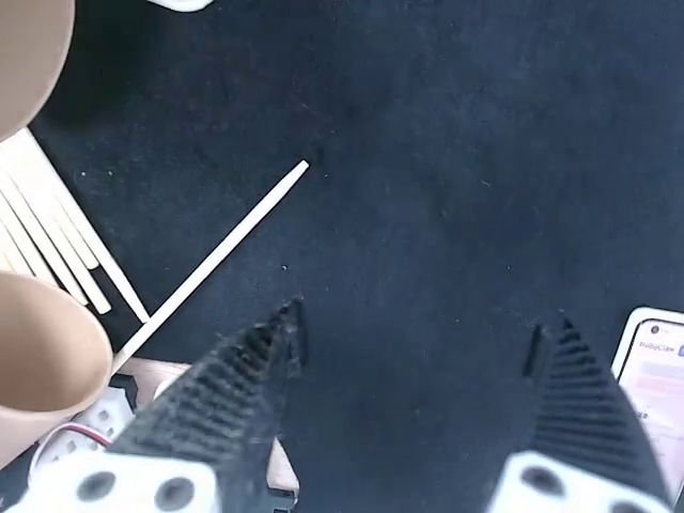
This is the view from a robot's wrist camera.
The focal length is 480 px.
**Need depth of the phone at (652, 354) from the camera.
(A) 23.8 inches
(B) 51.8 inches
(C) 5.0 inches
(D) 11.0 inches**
(D) 11.0 inches

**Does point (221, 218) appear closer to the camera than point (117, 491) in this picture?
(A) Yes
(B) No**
(B) No

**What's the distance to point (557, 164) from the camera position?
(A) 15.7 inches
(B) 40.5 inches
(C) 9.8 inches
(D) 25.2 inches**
(C) 9.8 inches

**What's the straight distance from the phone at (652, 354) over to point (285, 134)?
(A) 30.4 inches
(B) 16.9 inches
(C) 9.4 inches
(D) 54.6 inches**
(C) 9.4 inches

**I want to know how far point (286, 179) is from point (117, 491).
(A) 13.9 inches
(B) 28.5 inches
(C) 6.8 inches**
(C) 6.8 inches

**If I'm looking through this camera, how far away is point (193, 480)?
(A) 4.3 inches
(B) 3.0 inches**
(B) 3.0 inches

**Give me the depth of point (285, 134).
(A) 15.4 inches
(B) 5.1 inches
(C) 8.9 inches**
(C) 8.9 inches

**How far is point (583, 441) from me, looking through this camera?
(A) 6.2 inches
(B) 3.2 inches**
(B) 3.2 inches

